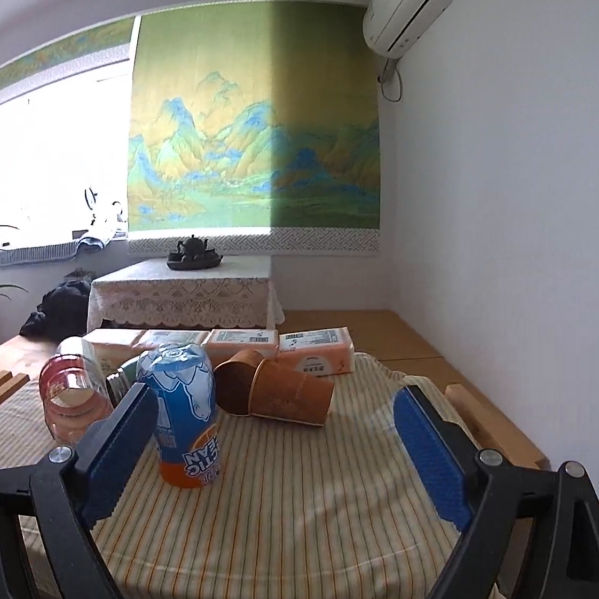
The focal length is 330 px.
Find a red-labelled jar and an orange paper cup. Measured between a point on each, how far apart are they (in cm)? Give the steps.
Red-labelled jar: pixel (72, 390), depth ≈ 27.3 cm
Orange paper cup: pixel (283, 393), depth ≈ 34.1 cm
Offset across the image ≈ 20.9 cm
Depth offset = 34.1 − 27.3 = 6.8 cm
Distance = √(offset across the image² + depth offset²) = √(20.9² + 6.8²) = 22.0 cm
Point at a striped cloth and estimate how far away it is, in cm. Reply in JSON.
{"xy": [315, 523], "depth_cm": 21.7}
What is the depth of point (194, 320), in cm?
117.5
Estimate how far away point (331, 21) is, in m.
1.429
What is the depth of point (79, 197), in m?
2.369
